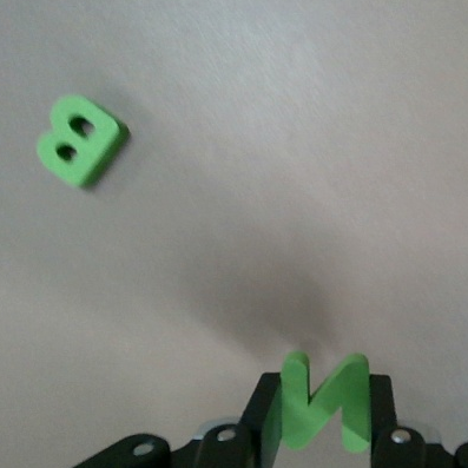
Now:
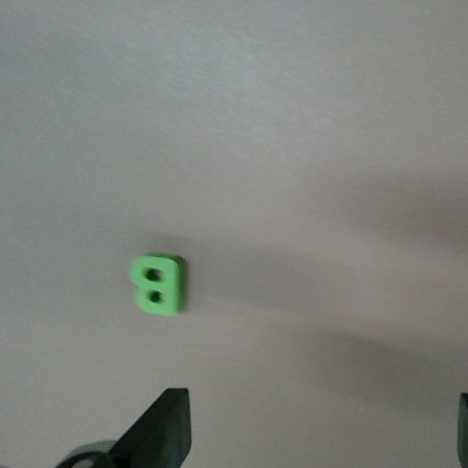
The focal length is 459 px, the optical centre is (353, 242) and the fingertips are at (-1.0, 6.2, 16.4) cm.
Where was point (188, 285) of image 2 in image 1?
[114, 163]
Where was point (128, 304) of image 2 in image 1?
[24, 141]
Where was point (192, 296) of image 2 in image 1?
[111, 178]
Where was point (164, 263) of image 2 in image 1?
[104, 122]
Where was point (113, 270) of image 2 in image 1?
[32, 92]
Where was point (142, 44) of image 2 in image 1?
out of view
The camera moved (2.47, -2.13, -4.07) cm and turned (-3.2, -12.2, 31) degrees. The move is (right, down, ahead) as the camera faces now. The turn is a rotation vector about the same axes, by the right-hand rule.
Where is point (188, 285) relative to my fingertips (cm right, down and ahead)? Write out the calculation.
In image 1: (114, 163)
Lens distortion: small
With the camera's turn undone = (114, 163) rotated by (3.2, 12.2, -31) degrees = (211, 245)
Parallax in y = 245 - 285 = -40 px
Pixels from centre = 245 - 242 = 3 px
Depth = (focal length · move down - pixels from centre · move ahead) / parallax = (459 · (-2.13) - 3 · (-4.07)) / (-40) = (-977.67 - (-12.21)) / (-40) = -965.46 / (-40) = 24.1 cm
Right of the camera = (x - centre x) · depth / focal length = (188 - 353) · 24.1 / 459 = -8.7 cm
Down from the camera = (y - centre y) · depth / focal length = (285 - 242) · 24.1 / 459 = 2.3 cm
From the fingertips = (right, down, depth) - fingertips = (-8.7, 2.3, 24.1) - (-1.0, 6.2, 16.4) = (-7.7, -3.9, 7.7) cm
Is that point where the fingertips would close? no
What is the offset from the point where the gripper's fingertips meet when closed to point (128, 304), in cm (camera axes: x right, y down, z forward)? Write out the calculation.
In image 1: (24, 141)
Lens distortion: small
With the camera's turn undone = (24, 141) rotated by (3.2, 12.2, -31) degrees = (140, 268)
Parallax in y = 268 - 304 = -36 px
Pixels from centre = 268 - 242 = 26 px
Depth = (focal length · move down - pixels from centre · move ahead) / parallax = (459 · (-2.13) - 26 · (-4.07)) / (-36) = (-977.67 - (-105.82)) / (-36) = -871.85 / (-36) = 24.2 cm
Right of the camera = (x - centre x) · depth / focal length = (128 - 353) · 24.2 / 459 = -11.9 cm
Down from the camera = (y - centre y) · depth / focal length = (304 - 242) · 24.2 / 459 = 3.3 cm
From the fingertips = (right, down, depth) - fingertips = (-11.9, 3.3, 24.2) - (-1.0, 6.2, 16.4) = (-10.9, -2.9, 7.8) cm
Is that point where the fingertips would close? no
